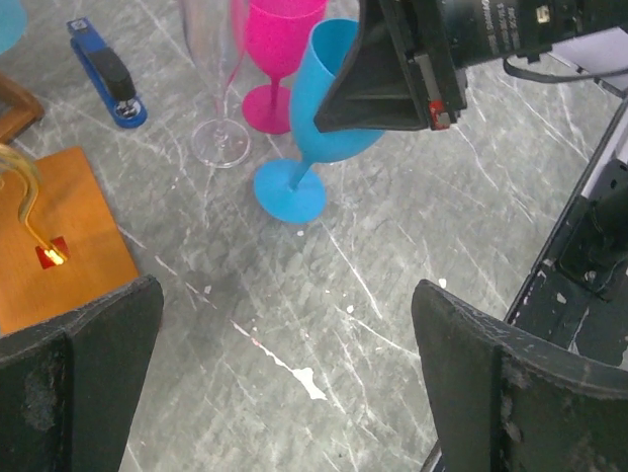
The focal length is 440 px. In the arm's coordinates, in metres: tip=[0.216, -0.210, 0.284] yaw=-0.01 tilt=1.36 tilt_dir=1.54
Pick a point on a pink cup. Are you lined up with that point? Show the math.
Pink cup: pixel (284, 44)
Spot straight below the gripper: (256, 388)
Error right in the image ≈ 0.003 m
Error up in the image ≈ 0.275 m
Image right, in the arm's axes = (cos(yaw), sin(yaw)) = (cos(-0.01), sin(-0.01)) = (1.000, -0.010)
Image up, in the arm's axes = (-sin(yaw), cos(yaw)) = (0.010, 1.000)
Move = error right · image right + error up · image up = 0.003 · (1.000, -0.010) + 0.275 · (0.010, 1.000) = (0.006, 0.275) m
New position = tip + move = (0.216, -0.210) + (0.006, 0.275) = (0.222, 0.065) m
Length of the move = √(0.006² + 0.275²) = 0.275 m
Lined up (within 0.02 m)? 0.275 ≥ 0.02, so no
